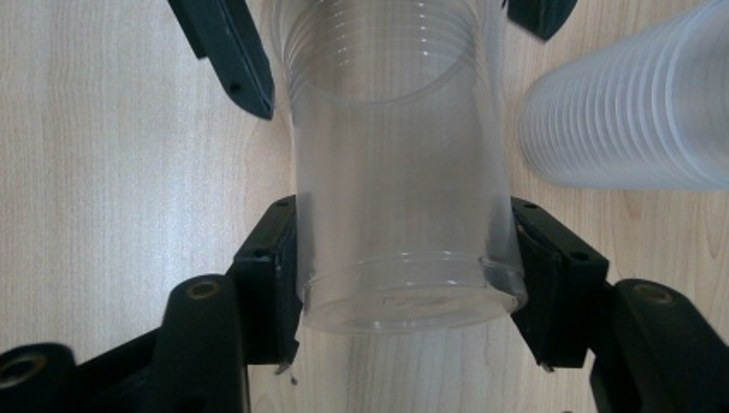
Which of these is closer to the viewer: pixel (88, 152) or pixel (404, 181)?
Pixel (404, 181) is closer.

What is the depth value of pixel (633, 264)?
Maybe 9 in.

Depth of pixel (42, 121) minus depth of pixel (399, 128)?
Estimated 4 in.

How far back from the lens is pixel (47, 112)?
Roughly 7 in.

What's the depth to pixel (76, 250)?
Somewhere near 7 in.

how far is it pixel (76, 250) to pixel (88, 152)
Close to 2 in.

